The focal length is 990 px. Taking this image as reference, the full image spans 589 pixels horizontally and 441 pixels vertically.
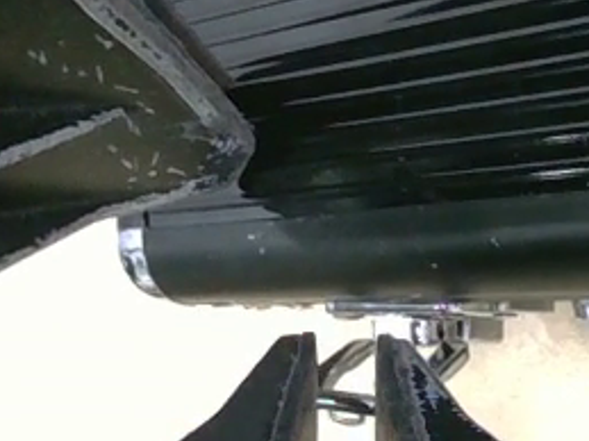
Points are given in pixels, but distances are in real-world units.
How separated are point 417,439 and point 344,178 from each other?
0.071 metres

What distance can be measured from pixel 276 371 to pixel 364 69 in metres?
0.060

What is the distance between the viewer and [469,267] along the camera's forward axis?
5.91 inches

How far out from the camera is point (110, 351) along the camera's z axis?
11.58 inches

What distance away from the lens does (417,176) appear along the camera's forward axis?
0.154 metres

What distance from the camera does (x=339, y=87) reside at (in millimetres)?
165

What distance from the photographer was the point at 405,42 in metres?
0.157

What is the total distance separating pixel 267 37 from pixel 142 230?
45 millimetres

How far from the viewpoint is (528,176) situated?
143 millimetres

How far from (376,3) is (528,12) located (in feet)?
0.091

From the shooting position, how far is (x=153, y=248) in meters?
0.188

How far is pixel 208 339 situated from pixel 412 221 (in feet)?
0.419

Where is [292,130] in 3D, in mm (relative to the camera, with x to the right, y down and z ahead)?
(0, -15, 170)

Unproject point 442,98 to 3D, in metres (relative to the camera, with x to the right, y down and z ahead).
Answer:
(0.023, -0.019, 0.153)

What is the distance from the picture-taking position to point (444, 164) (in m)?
0.151

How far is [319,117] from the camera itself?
16.7 cm

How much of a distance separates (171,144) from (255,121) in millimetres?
26

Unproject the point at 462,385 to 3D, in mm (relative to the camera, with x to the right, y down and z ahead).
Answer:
(38, 37, 222)
